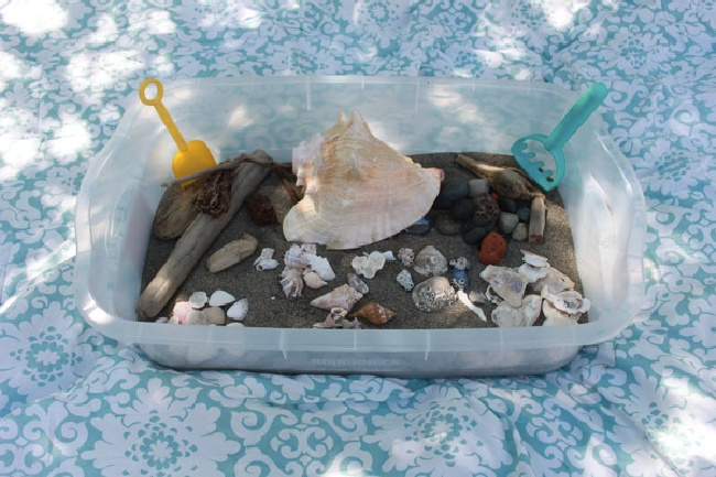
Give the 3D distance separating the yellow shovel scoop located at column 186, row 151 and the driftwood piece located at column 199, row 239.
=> 0.14 m
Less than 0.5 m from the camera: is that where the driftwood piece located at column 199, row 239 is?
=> nope
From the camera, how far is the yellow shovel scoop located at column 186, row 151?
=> 1.35 m
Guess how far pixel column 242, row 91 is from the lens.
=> 1.42 m
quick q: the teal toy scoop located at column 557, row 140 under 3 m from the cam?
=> yep
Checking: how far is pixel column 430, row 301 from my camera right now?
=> 1.27 m
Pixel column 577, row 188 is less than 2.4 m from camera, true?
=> yep
